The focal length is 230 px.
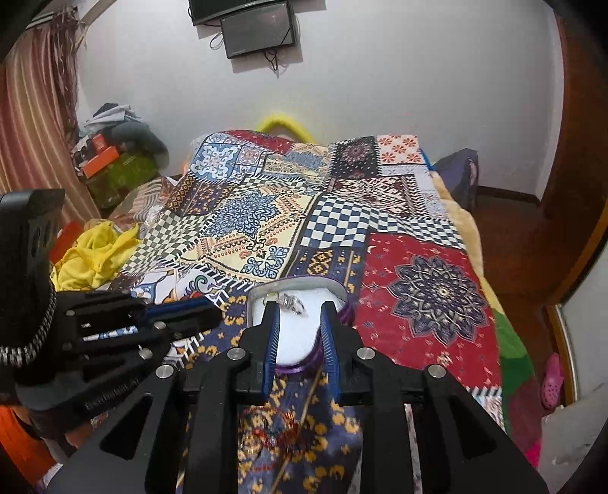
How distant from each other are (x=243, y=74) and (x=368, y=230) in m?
1.31

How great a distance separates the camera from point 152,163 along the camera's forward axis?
4.813 ft

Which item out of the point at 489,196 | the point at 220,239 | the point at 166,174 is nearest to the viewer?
the point at 220,239

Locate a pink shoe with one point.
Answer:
[551,380]

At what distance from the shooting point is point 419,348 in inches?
6.72

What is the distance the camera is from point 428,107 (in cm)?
99.8

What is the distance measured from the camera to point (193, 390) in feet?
0.20

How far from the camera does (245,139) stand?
665 millimetres

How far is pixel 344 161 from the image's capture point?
0.64m

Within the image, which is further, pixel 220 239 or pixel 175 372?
pixel 220 239

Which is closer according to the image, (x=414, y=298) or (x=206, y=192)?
(x=414, y=298)

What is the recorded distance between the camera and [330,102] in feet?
3.67

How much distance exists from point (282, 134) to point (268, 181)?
90.5cm

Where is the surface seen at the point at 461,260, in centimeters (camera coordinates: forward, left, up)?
(25.3, -21.7, -1.2)

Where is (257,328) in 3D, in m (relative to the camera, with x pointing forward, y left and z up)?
(0.096, 0.017, -0.033)

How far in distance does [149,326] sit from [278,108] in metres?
1.39

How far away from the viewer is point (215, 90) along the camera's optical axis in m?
1.13

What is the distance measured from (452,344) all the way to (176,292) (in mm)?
301
